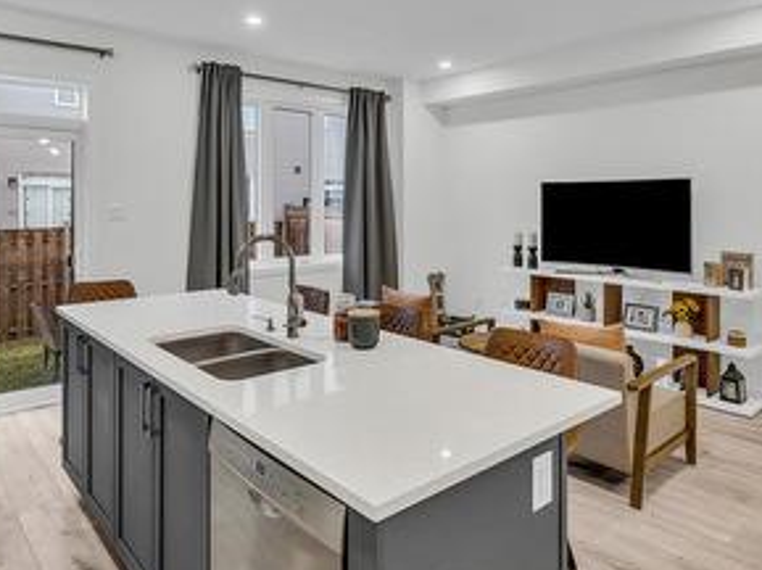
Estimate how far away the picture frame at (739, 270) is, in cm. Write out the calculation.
Endpoints: (737, 251), (737, 290)
Actual span ≈ 28.1 cm
Apparent span = 290 - 251 = 39 px
Focal length ≈ 600 px
Distance = focal length · actual span / apparent span = 600 · 28.1 / 39 = 432.3 cm
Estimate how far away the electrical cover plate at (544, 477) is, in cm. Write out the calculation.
Endpoints: (543, 452), (542, 509)
Actual span ≈ 14.6 cm
Apparent span = √((543 - 542)² + (509 - 452)²) = 57 px
Distance = focal length · actual span / apparent span = 600 · 14.6 / 57 = 153.7 cm
